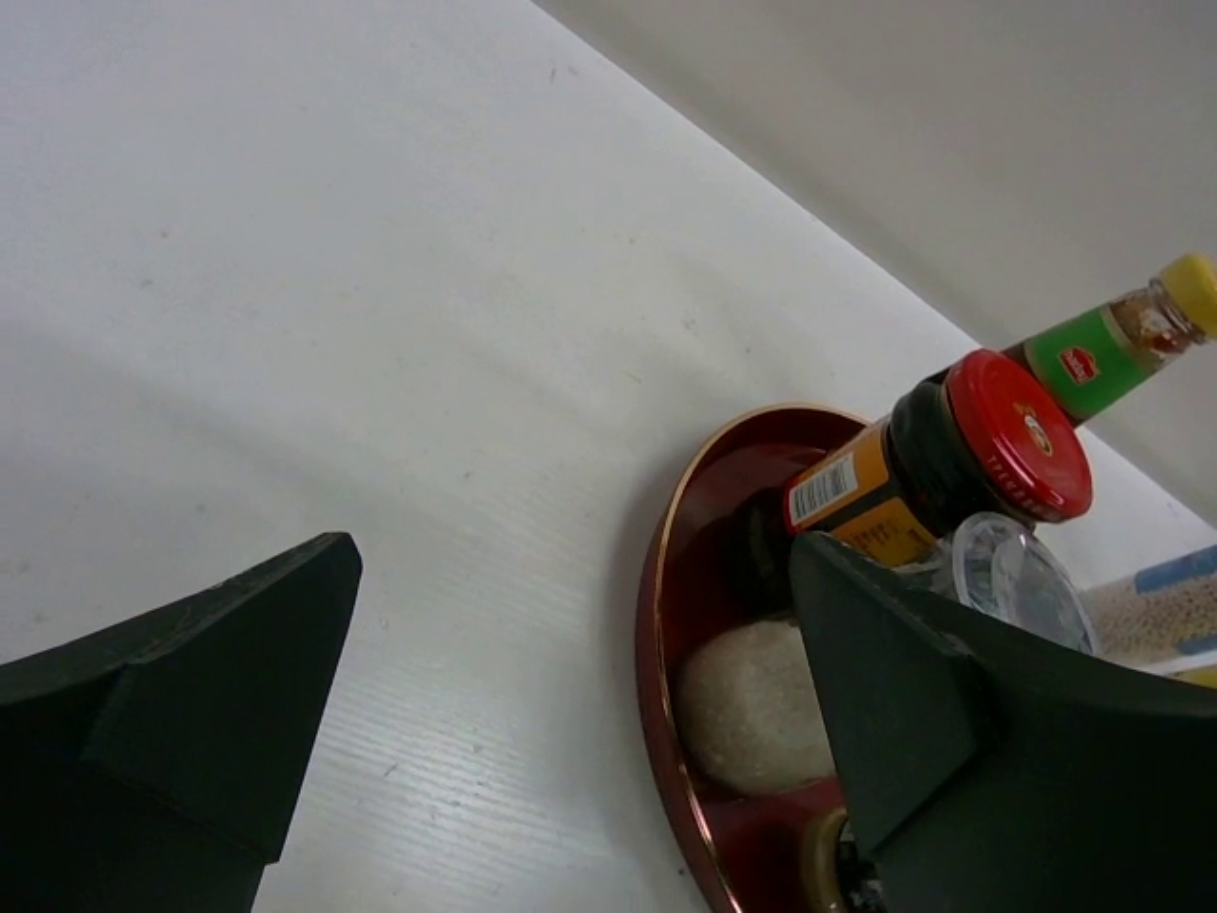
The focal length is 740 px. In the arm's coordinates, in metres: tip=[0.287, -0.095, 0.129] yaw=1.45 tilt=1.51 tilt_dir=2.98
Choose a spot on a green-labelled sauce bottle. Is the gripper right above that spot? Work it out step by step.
Green-labelled sauce bottle: at (1113, 347)
Where the gripper would land: (372, 704)
Gap right in the image ~ 0.210 m
Gap up in the image ~ 0.126 m
Image right, in the arm's axes = (cos(yaw), sin(yaw)) = (cos(1.45), sin(1.45)) = (0.121, 0.993)
Image up, in the arm's axes = (-sin(yaw), cos(yaw)) = (-0.993, 0.121)
Move = gap right * image right + gap up * image up = 0.210 * (0.121, 0.993) + 0.126 * (-0.993, 0.121) = (-0.100, 0.224) m
New position = tip + move = (0.287, -0.095) + (-0.100, 0.224) = (0.187, 0.129) m
Length of the move = sqrt((-0.100)**2 + 0.224**2) = 0.245 m
Lined up (within 0.02 m)? 0.245 >= 0.02, so no
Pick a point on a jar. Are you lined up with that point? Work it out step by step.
Jar: at (978, 438)
Where the gripper would land: (372, 704)
Gap right in the image ~ 0.138 m
Gap up in the image ~ 0.071 m
Image right, in the arm's axes = (cos(yaw), sin(yaw)) = (cos(1.45), sin(1.45)) = (0.121, 0.993)
Image up, in the arm's axes = (-sin(yaw), cos(yaw)) = (-0.993, 0.121)
Move = gap right * image right + gap up * image up = 0.138 * (0.121, 0.993) + 0.071 * (-0.993, 0.121) = (-0.054, 0.146) m
New position = tip + move = (0.287, -0.095) + (-0.054, 0.146) = (0.233, 0.051) m
Length of the move = sqrt((-0.054)**2 + 0.146**2) = 0.156 m
Lined up (within 0.02 m)? 0.156 >= 0.02, so no
